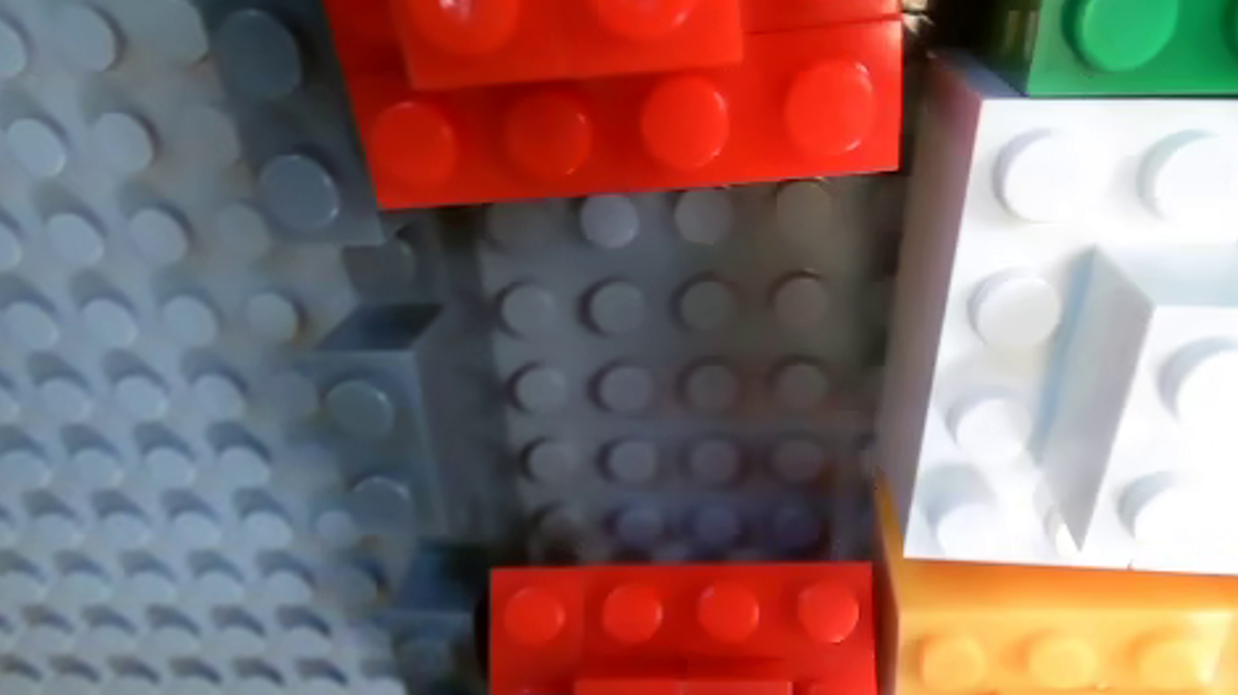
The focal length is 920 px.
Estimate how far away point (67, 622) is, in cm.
10.6
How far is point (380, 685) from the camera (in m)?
0.106
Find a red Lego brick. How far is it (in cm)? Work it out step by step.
Location: (807, 109)
Edges: (367, 147), (899, 93)
Apparent size = sqrt((899 - 367)**2 + (147 - 93)**2) = 535 px
Actual size ~ 2.9 cm
Depth = focal length * actual size / apparent size = 920 * 2.9 / 535 = 5.0 cm
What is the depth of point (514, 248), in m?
0.075
